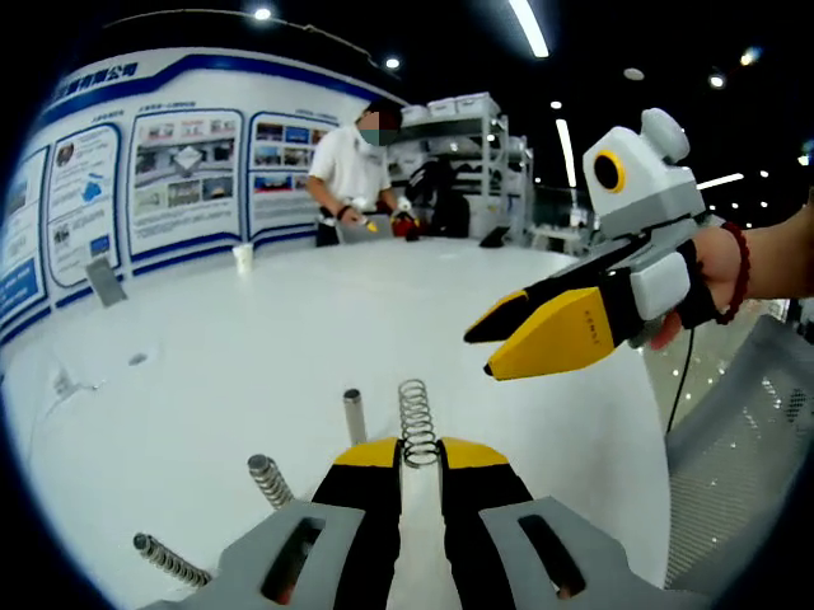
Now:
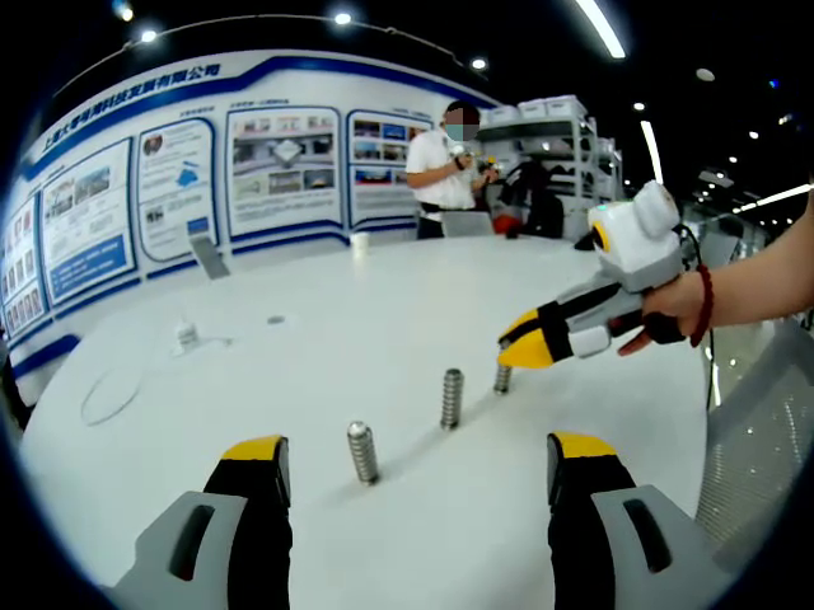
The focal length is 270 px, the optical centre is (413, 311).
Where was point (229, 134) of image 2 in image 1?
[134, 141]
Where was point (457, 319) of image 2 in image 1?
[325, 346]
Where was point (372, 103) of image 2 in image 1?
[277, 105]
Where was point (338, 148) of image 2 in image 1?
[239, 153]
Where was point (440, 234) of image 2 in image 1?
[335, 240]
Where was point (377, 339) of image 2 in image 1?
[226, 383]
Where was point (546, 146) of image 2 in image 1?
[454, 146]
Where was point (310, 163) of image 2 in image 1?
[210, 171]
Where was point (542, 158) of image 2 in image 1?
[449, 158]
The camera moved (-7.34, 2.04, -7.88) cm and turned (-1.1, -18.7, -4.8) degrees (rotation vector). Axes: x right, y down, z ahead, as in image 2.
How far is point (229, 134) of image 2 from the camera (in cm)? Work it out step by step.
In image 1: (134, 141)
Lens distortion: too large to triangulate
Depth by eye: about 132.7 cm
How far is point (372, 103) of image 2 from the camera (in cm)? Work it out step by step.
In image 1: (277, 105)
Lens distortion: too large to triangulate
Depth by eye: about 190.1 cm
